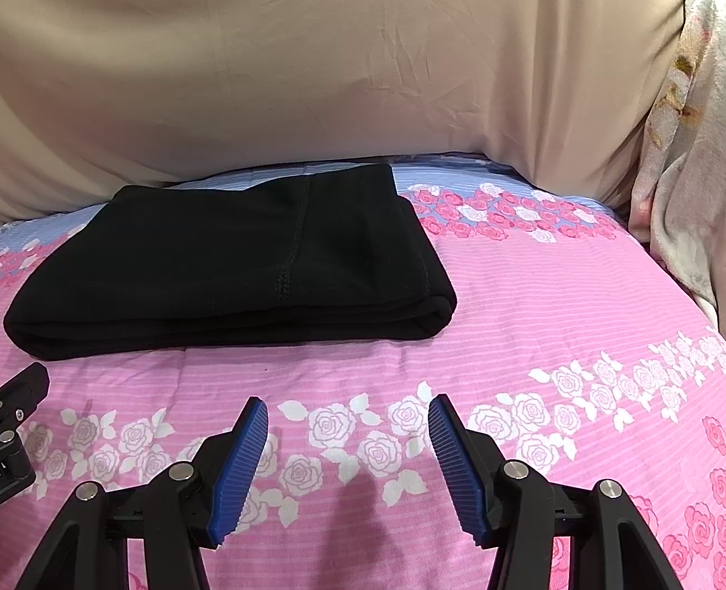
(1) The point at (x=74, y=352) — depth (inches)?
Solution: approx. 6.7 inches
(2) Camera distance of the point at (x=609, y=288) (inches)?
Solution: approx. 10.4 inches
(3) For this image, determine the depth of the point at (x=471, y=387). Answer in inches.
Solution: approx. 7.1 inches
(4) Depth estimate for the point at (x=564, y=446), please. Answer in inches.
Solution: approx. 5.7 inches
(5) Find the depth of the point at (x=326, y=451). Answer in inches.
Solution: approx. 5.7 inches
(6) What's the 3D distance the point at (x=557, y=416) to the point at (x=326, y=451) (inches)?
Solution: approx. 5.0 inches
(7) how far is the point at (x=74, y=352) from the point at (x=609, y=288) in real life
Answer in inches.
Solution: approx. 17.4 inches
